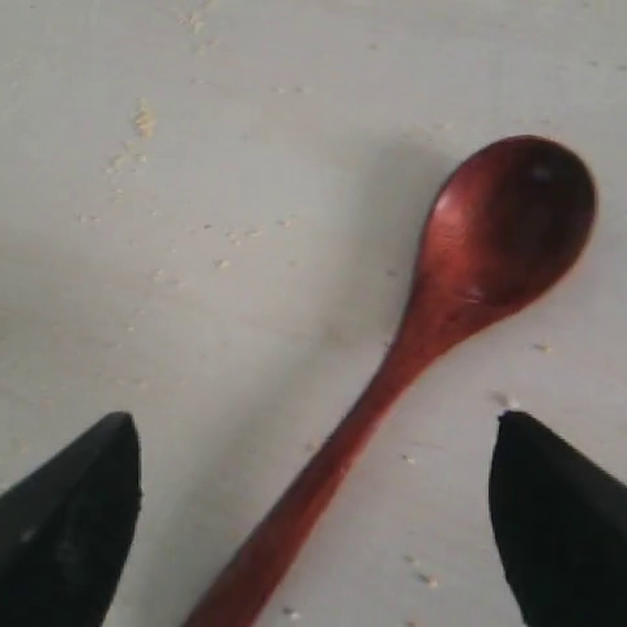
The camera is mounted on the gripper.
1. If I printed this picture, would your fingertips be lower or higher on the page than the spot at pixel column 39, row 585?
Higher
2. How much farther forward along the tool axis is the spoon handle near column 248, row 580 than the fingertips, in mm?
Around 34 mm
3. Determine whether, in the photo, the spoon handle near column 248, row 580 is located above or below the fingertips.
Below
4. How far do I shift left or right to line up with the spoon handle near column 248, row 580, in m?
Left by 0.018 m
